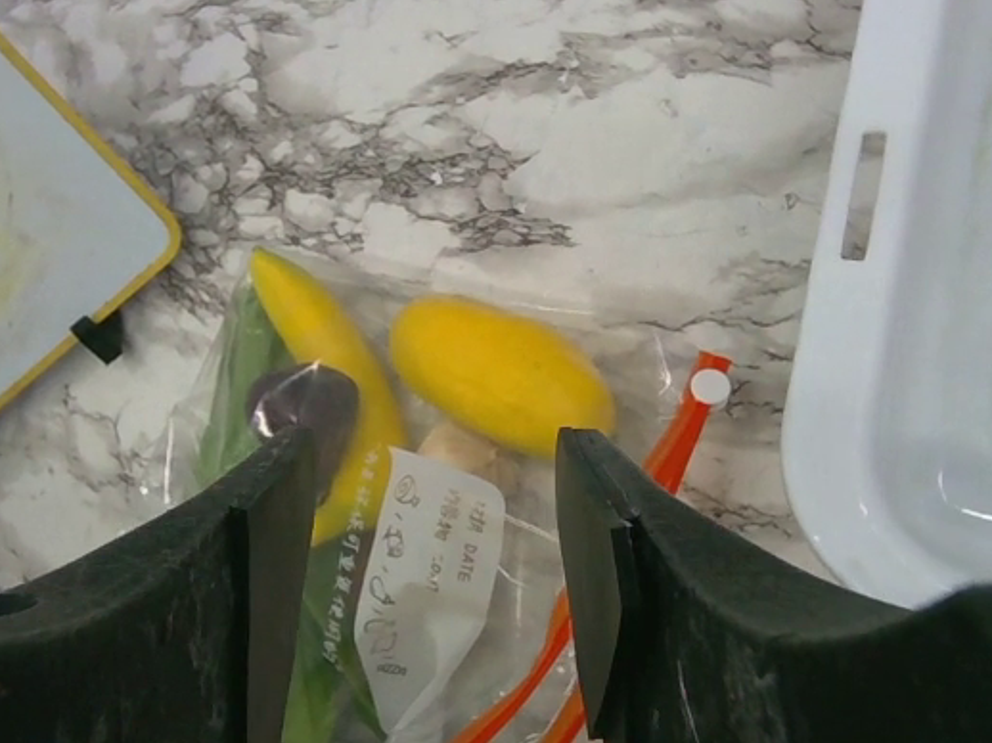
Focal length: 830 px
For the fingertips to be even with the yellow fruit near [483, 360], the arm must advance 0.14m.
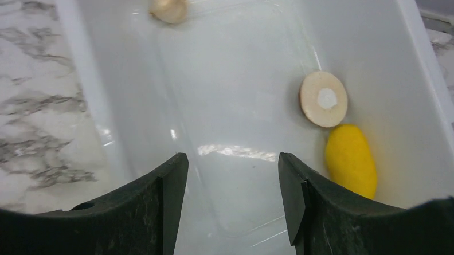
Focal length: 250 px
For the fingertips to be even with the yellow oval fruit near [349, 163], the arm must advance 0.09m.
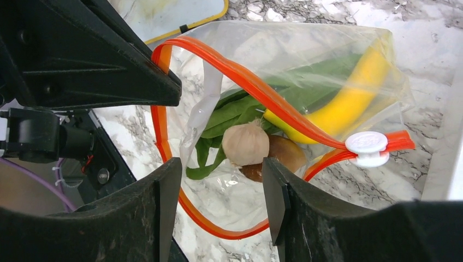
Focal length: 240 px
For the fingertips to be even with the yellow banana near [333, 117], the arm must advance 0.11m.
